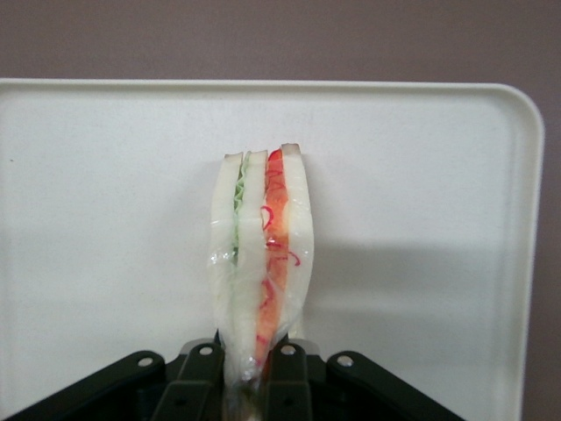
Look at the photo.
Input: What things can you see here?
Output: A wrapped sandwich, a tray and black gripper fingers
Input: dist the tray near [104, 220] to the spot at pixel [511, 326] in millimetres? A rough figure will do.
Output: 296mm.
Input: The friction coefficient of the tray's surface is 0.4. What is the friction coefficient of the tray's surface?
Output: 0.4
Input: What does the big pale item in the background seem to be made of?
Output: It looks like it's made of smooth, hard plastic.
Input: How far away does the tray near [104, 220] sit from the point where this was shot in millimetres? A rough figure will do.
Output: 239mm.
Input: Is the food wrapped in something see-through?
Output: Yes, in clear wrap
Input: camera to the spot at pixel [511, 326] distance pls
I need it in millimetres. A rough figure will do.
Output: 238mm.
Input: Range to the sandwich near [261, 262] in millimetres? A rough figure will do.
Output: 138mm.
